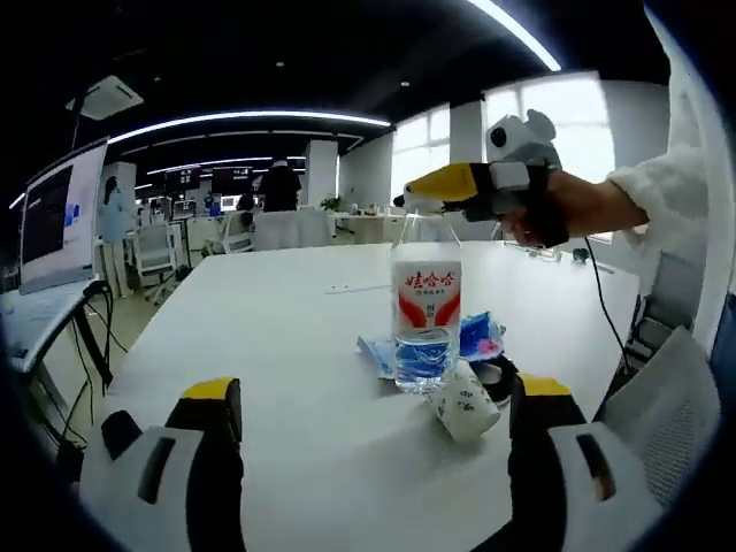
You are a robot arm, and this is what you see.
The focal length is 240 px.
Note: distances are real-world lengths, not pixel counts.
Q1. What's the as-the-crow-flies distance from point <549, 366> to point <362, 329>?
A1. approx. 33 cm

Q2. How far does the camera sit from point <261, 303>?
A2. approx. 49 cm

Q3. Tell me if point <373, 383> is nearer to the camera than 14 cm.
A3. no

